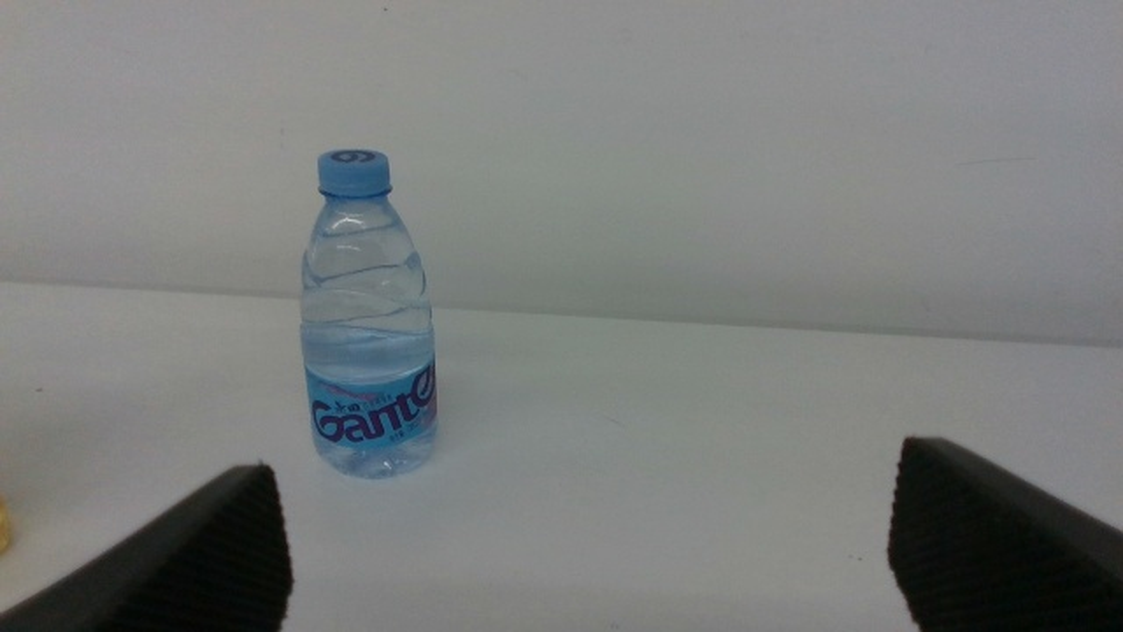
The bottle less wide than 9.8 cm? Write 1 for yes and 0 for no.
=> 1
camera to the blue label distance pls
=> 40.8 cm.
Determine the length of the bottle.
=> 17.1 cm.
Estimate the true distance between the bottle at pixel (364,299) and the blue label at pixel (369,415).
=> 6.2 cm.
